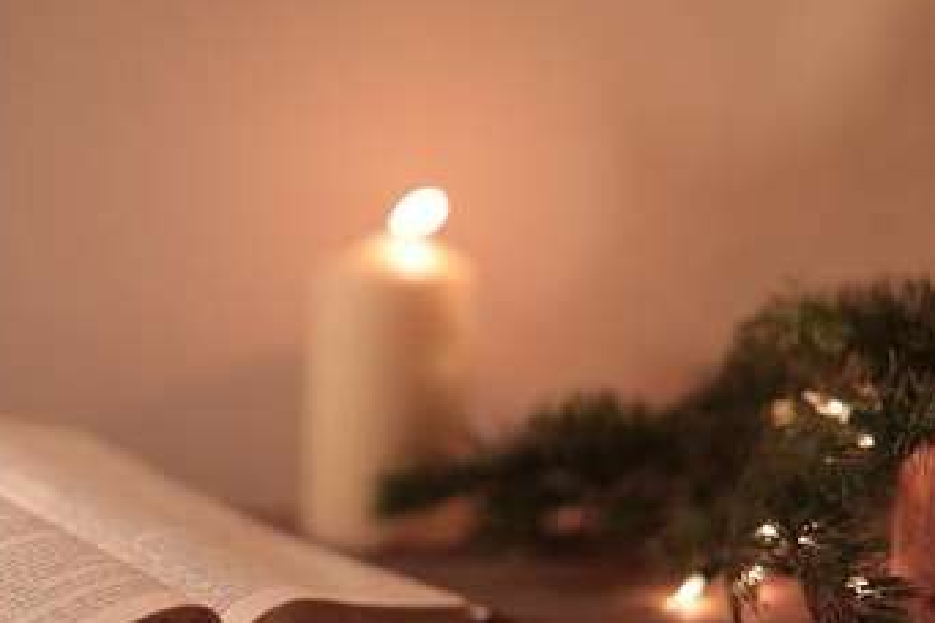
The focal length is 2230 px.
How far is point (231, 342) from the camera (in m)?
0.981
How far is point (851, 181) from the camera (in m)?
0.891
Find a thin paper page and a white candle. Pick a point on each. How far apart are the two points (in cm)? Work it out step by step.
Thin paper page: at (140, 515), depth ~ 77.9 cm
White candle: at (384, 370), depth ~ 87.7 cm
Difference in the image plane ~ 10.4 cm
Depth difference = 87.7 - 77.9 = 9.8 cm
Straight-line distance = sqrt(difference in the image plane**2 + depth difference**2) = sqrt(10.4**2 + 9.8**2) = 14.3 cm
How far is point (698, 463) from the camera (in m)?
0.864
